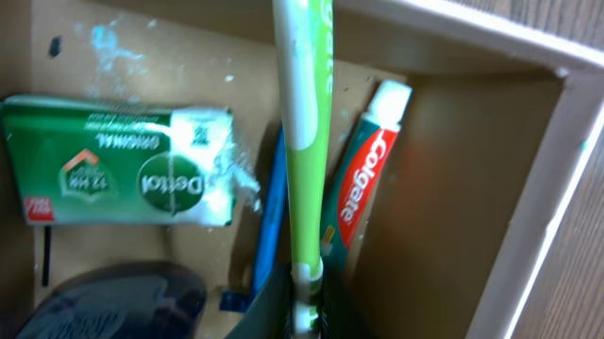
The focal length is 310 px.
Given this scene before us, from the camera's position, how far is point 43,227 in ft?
0.50

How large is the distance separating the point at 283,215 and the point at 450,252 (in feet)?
0.27

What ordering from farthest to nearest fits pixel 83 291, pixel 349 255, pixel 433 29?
pixel 349 255 > pixel 83 291 > pixel 433 29

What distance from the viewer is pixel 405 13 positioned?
0.221ft

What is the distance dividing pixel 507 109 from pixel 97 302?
0.613ft

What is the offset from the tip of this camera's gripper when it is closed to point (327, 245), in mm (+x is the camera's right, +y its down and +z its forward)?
(15, 9, 78)

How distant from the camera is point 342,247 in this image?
17.4cm

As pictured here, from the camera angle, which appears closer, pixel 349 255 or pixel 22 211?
pixel 22 211

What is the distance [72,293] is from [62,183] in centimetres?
6.0

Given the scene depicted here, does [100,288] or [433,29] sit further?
[100,288]

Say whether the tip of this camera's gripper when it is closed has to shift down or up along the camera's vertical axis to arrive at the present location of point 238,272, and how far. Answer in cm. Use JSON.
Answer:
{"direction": "down", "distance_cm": 2.8}

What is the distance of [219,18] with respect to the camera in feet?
0.41

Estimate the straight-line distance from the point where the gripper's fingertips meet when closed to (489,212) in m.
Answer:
0.07

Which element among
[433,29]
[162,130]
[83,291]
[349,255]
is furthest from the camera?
[349,255]

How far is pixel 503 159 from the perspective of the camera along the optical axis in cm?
10.2

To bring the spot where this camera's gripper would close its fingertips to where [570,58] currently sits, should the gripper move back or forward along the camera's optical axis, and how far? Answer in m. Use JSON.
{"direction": "back", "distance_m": 0.020}

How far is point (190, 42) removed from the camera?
0.473 feet

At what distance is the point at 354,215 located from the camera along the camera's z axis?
16.8 cm

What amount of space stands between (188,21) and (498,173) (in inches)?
5.56

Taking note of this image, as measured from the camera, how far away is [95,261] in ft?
0.54

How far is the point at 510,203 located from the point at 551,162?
18 millimetres

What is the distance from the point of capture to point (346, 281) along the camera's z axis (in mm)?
202

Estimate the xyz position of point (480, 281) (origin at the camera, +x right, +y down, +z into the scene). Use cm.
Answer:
(6.1, 3.8, 10.5)

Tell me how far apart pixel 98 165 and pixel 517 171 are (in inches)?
6.11

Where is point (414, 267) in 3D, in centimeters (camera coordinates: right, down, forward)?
(5.2, 4.6, 14.3)

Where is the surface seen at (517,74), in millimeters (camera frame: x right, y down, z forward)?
(71, -32, 100)
